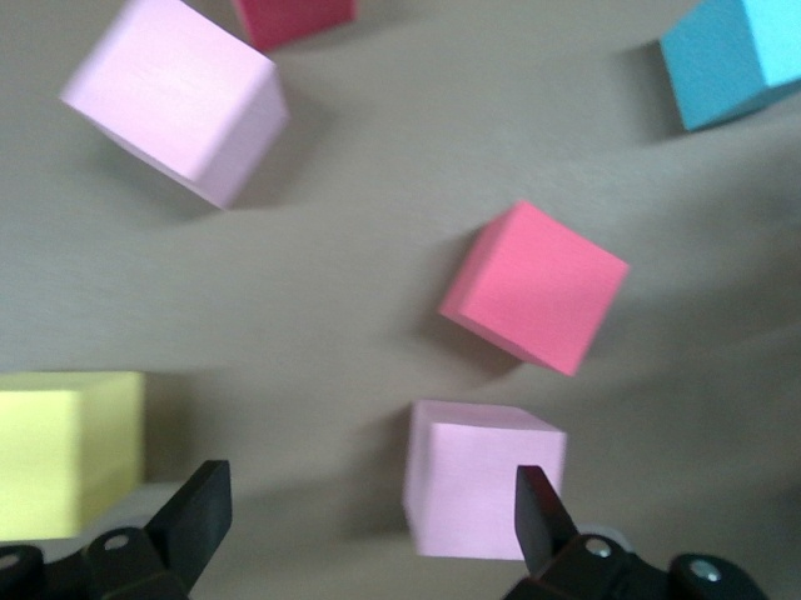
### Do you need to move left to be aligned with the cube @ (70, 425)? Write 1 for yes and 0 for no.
1

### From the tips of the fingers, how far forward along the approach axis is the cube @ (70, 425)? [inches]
It's 1.2 in.

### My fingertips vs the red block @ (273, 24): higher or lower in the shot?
The fingertips are lower in the shot.

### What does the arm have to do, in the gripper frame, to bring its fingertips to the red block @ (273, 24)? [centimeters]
You'd move 5.7 cm to the left, 19.8 cm up and 9.9 cm forward.

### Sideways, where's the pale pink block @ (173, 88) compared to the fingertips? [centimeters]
That's 8.8 cm to the left.

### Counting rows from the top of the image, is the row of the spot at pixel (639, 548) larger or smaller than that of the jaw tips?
The row number is larger for the spot at pixel (639, 548).

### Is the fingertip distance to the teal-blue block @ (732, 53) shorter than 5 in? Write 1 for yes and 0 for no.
0

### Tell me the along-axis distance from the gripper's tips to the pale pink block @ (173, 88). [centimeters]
I'd say 5.3 cm.

